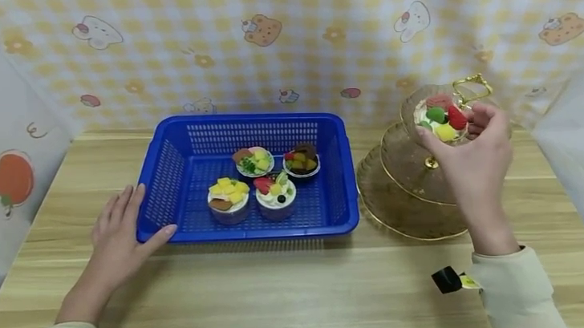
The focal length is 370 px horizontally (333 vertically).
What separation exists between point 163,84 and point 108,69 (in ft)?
0.303

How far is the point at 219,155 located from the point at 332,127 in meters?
0.241

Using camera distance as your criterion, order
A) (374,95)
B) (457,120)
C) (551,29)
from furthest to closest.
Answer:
(374,95) → (551,29) → (457,120)

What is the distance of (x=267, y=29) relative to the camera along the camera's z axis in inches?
22.92

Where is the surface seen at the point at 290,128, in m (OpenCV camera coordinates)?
(-0.003, -0.080, 0.739)

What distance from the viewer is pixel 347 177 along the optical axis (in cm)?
63.2

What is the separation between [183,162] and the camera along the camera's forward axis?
74.5 centimetres

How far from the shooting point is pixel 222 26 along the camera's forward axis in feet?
1.871

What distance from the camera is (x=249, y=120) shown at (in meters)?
0.722

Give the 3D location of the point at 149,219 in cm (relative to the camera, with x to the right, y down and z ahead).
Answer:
(-22.2, 9.4, 61.4)

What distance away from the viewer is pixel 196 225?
685 mm

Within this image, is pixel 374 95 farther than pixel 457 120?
Yes

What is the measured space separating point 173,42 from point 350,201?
1.331ft

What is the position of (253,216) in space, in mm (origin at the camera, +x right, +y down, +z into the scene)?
(-69, 102, 695)

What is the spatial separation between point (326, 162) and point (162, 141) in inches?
12.12

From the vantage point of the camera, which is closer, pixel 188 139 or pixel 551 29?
pixel 551 29

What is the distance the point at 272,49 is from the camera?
24.65 inches

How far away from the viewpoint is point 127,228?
0.562 m

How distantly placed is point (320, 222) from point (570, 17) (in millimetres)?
557

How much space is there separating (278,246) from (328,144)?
0.224m

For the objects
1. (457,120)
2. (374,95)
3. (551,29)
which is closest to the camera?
(457,120)

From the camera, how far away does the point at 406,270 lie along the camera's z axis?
64.8cm
